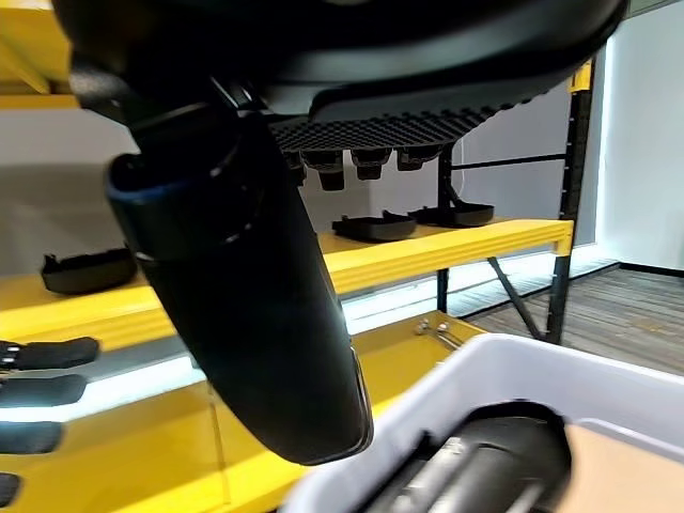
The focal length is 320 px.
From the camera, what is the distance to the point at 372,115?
0.062 metres

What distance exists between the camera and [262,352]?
7.2 cm

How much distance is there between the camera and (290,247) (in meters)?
0.066

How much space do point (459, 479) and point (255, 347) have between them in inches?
15.86

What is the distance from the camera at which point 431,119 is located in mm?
63

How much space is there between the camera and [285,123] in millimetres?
65

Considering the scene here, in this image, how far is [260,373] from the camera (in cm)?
7.6

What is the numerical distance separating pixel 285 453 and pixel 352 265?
0.421 metres

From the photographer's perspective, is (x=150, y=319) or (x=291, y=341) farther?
(x=150, y=319)

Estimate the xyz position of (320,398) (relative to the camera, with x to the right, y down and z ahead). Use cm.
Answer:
(-0.5, 3.5, 8.4)

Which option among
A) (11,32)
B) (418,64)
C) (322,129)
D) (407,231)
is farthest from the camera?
(407,231)

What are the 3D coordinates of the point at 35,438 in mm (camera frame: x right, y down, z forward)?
(-167, 96, 175)

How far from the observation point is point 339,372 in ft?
0.277

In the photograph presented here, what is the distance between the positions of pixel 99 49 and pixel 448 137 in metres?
0.066

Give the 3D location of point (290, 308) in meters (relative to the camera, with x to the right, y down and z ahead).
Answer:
(-0.011, 0.009, 0.070)

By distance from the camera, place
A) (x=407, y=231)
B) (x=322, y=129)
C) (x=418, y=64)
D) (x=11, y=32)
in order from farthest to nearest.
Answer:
(x=407, y=231)
(x=11, y=32)
(x=322, y=129)
(x=418, y=64)

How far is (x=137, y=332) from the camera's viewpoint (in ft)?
1.252

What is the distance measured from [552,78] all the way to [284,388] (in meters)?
0.081

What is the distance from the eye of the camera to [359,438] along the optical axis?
102 millimetres

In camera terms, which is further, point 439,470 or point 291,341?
point 439,470

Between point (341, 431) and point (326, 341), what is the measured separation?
3.5cm

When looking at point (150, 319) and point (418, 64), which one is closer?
point (418, 64)

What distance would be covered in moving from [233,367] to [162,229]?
1.38 inches
